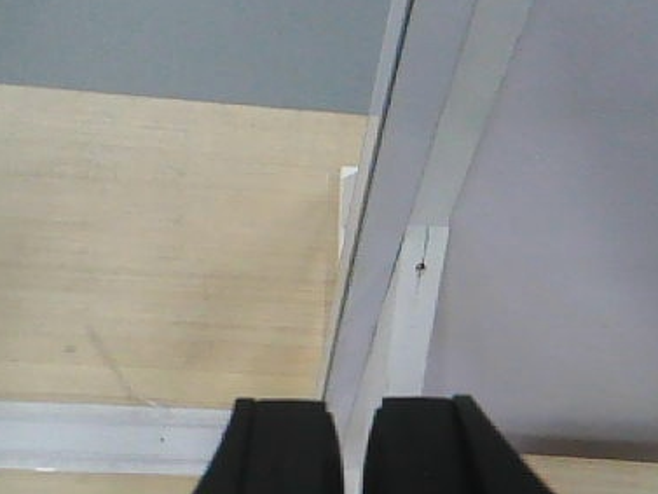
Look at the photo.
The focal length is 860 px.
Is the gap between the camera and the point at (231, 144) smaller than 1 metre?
no
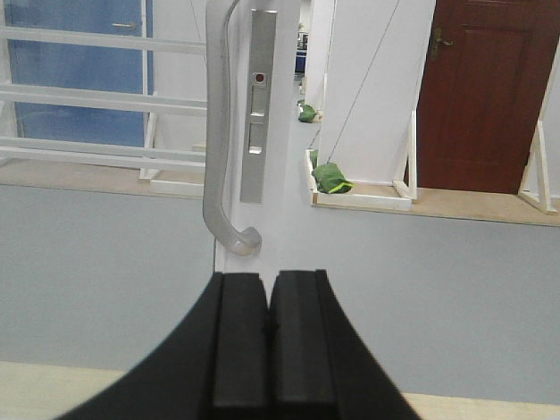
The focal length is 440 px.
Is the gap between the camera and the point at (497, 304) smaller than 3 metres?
yes
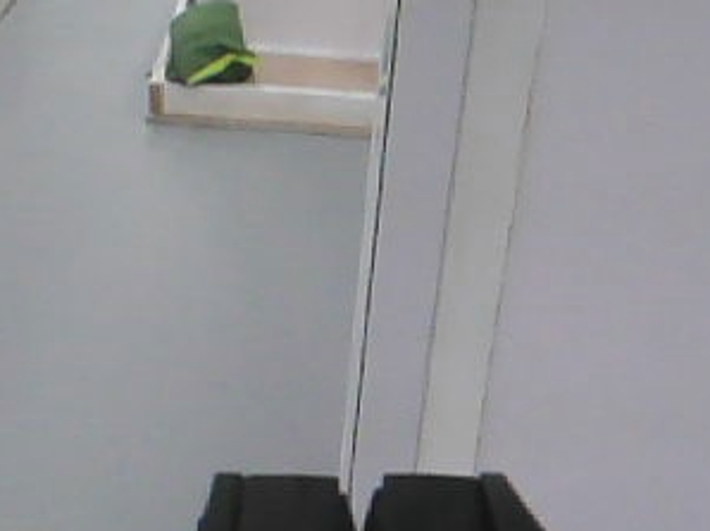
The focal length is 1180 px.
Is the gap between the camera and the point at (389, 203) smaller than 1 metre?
yes
